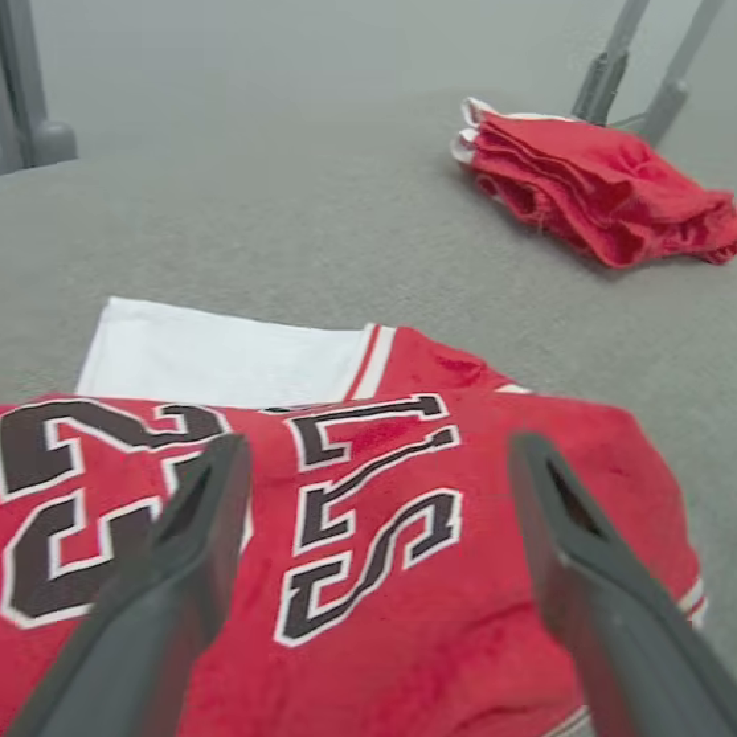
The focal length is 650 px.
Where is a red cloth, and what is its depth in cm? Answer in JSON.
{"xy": [581, 180], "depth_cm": 39.7}
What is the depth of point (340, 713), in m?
0.178
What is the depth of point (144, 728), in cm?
6.6
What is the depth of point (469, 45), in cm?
96.2
